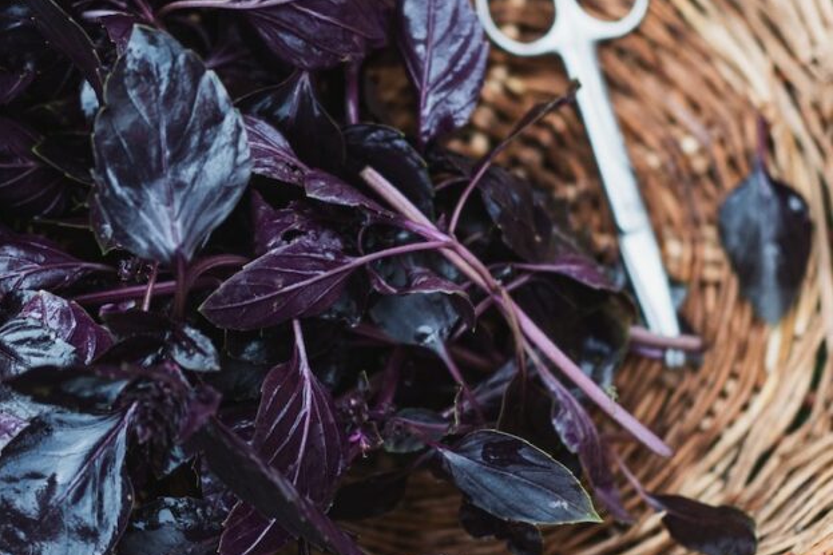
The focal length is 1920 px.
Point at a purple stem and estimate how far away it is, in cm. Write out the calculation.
Position in the image: (514, 313)
Endpoints: (364, 167), (670, 455)
Size in the image = √((670 − 364)² + (455 − 167)²) = 420 px
Actual size ≈ 12.1 cm
Distance from the camera = focal length × actual size / size in the image = 1920 × 12.1 / 420 = 55.3 cm
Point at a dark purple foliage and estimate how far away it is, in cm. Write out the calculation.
Position in the image: (766, 241)
Endpoints: (760, 153), (776, 322)
Size in the image = √((776 − 760)² + (322 − 153)²) = 170 px
Actual size ≈ 5.5 cm
Distance from the camera = focal length × actual size / size in the image = 1920 × 5.5 / 170 = 62.1 cm
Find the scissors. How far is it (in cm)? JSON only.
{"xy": [595, 108], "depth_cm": 62.9}
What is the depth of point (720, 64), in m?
0.635
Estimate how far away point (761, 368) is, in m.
0.621
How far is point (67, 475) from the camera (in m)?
0.472
